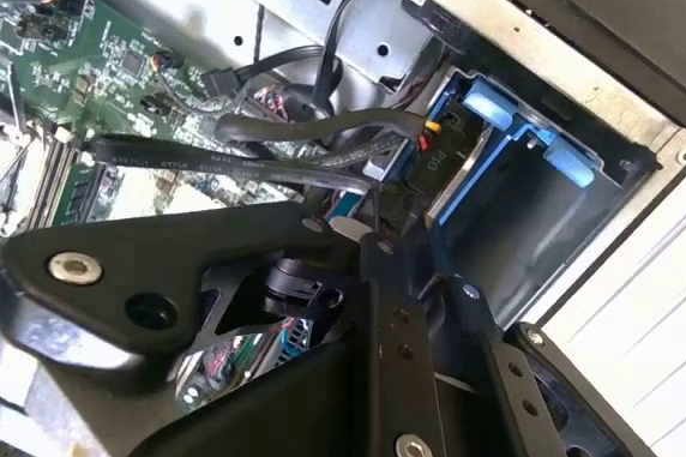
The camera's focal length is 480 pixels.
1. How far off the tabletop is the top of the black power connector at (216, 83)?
1.3 in.
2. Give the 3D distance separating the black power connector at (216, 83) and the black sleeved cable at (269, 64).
1.2 in.
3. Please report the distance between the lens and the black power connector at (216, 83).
10.5 in.
